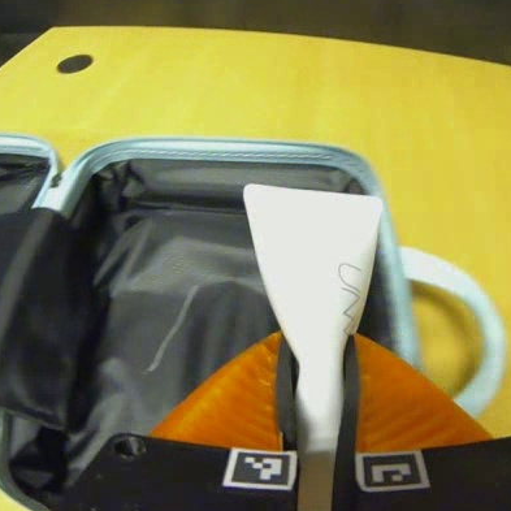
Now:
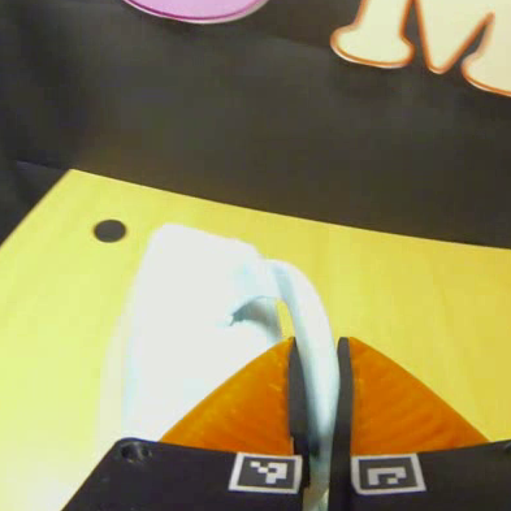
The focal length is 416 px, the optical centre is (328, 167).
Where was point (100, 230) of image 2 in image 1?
[65, 65]
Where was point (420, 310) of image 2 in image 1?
[432, 121]
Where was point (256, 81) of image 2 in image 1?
out of view
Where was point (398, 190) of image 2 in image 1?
[402, 0]
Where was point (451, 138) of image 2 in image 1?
out of view
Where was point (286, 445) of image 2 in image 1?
on the gripper
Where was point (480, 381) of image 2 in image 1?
out of view
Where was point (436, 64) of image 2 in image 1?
out of view
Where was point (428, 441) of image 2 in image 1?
on the gripper
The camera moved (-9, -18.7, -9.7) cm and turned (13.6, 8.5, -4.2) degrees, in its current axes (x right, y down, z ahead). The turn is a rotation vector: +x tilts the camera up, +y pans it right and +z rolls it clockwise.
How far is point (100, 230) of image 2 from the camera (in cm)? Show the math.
In image 1: (65, 65)
Lens distortion: too large to triangulate
Depth by eye ≈ 57.4 cm
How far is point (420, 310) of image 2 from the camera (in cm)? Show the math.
In image 1: (432, 121)
Lens distortion: too large to triangulate
Depth by eye ≈ 59.5 cm
